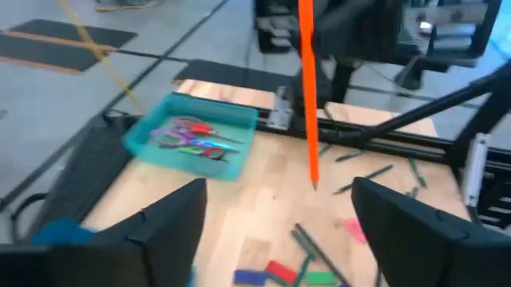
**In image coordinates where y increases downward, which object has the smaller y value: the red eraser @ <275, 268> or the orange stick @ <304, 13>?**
the orange stick

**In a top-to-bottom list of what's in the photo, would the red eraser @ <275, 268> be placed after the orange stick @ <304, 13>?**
yes

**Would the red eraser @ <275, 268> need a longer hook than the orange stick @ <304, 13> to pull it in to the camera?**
yes

